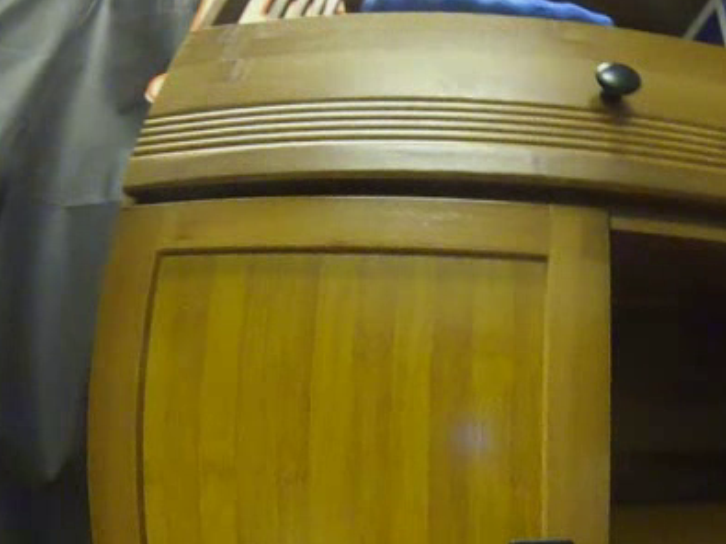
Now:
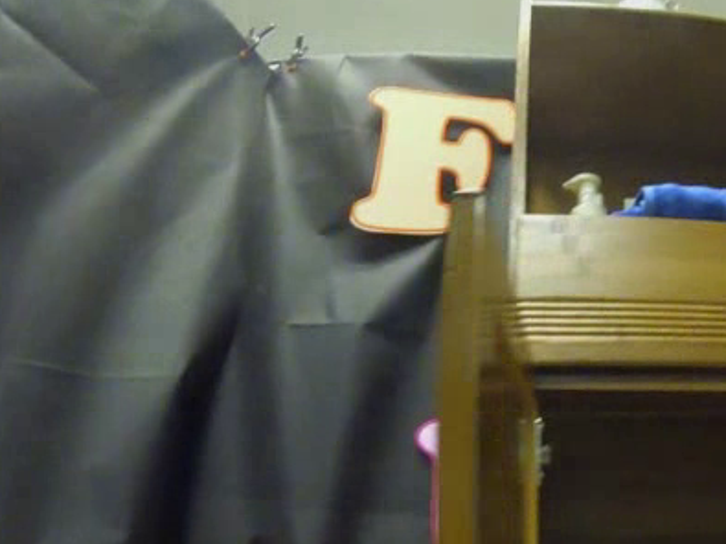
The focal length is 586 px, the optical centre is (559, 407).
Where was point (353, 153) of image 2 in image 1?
[166, 33]
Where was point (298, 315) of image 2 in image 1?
[76, 196]
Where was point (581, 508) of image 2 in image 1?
hidden
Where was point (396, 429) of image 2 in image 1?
hidden
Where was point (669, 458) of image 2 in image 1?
hidden
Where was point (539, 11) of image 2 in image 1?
out of view
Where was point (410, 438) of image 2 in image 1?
hidden
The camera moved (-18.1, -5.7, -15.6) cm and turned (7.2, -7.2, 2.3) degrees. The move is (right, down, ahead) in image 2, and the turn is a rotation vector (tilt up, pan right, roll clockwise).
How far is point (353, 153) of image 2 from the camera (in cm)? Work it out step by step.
Same point in image 1: (166, 33)
Lens distortion: too large to triangulate
Estimated depth ≈ 81.1 cm
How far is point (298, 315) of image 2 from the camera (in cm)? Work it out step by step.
Same point in image 1: (76, 196)
Lens distortion: too large to triangulate
Estimated depth ≈ 75.0 cm
